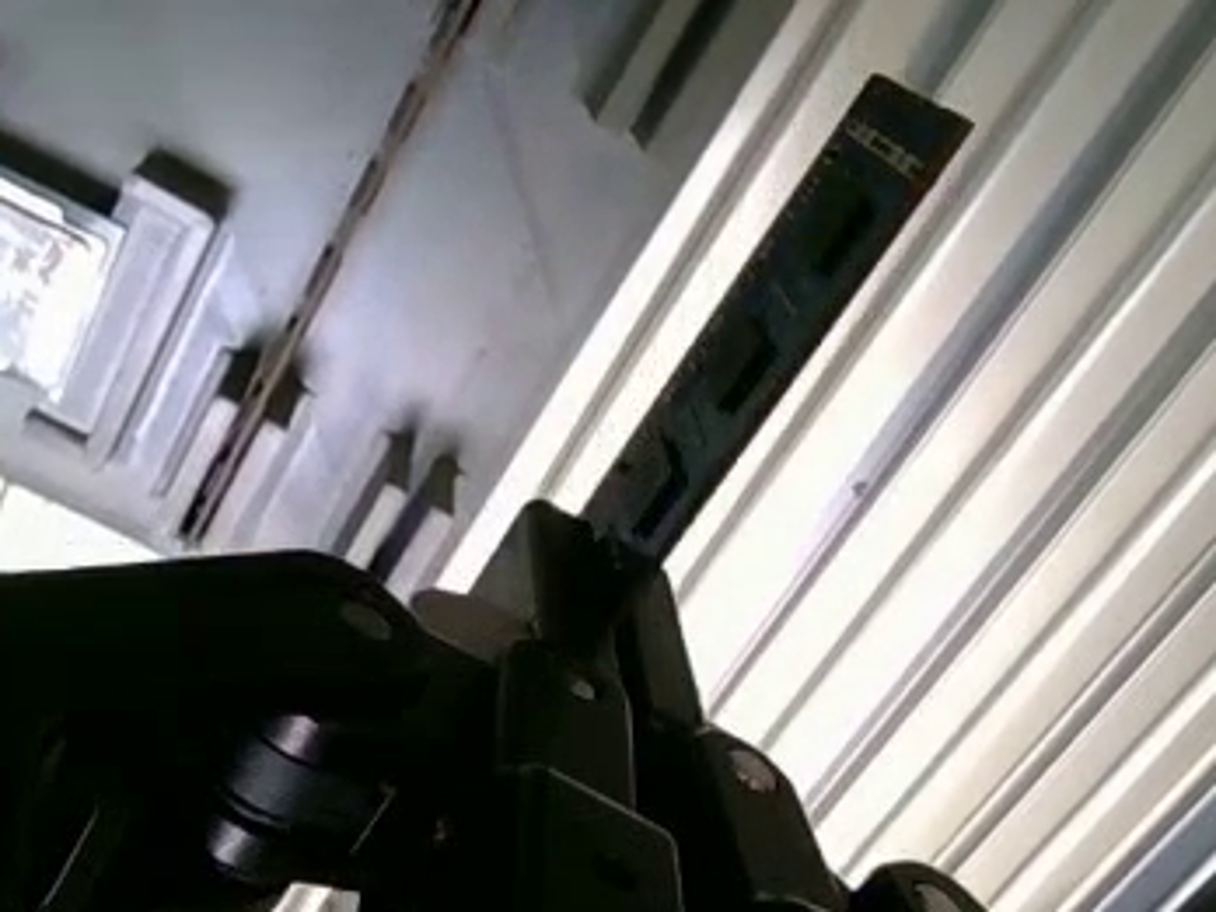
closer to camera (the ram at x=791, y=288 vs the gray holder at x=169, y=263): The ram
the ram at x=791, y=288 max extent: 2 inches
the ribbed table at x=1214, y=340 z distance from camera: 11 inches
